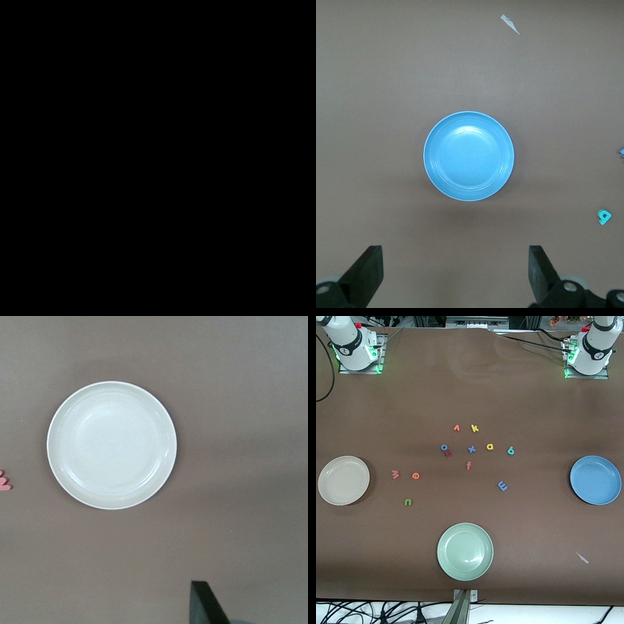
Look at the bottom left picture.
You're looking through the wrist camera. How would you move to aim straight at the beige plate located at column 111, row 444 (cm)? Round it. Positive means left and down.
[-1, -5]
Is the beige plate located at column 111, row 444 beyond where the jaws end up after a 72cm advance along their pointing direction? Yes or no?
no
